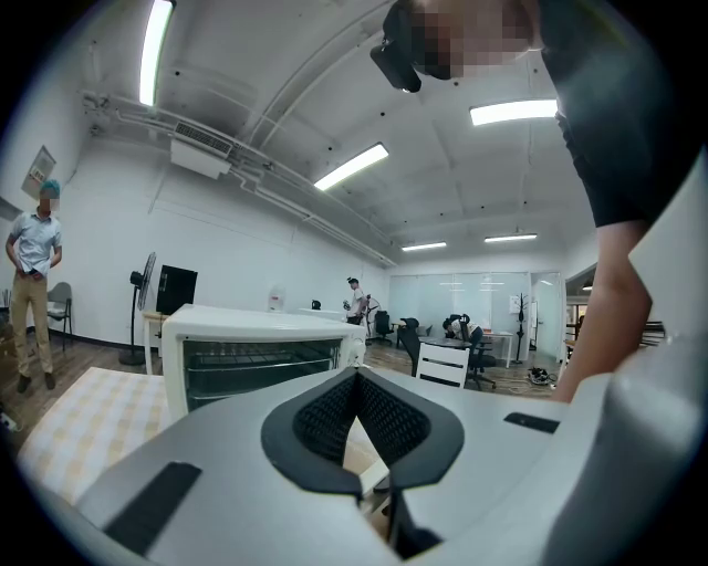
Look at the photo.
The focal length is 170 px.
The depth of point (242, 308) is 2.60 m.
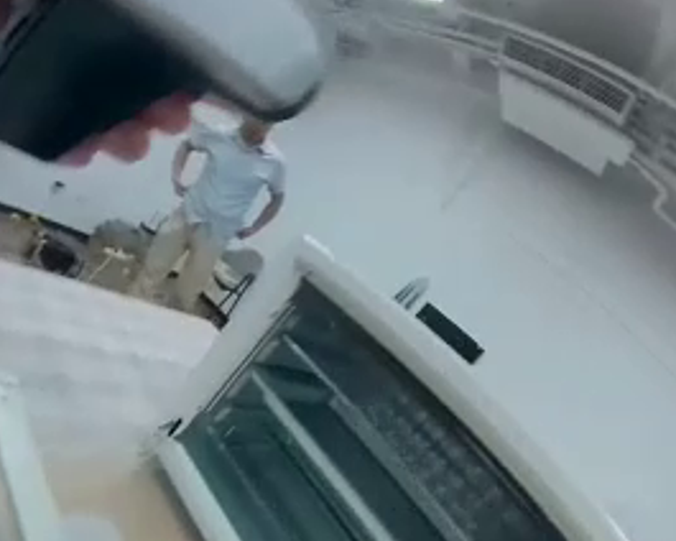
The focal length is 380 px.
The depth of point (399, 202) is 3.53 m.
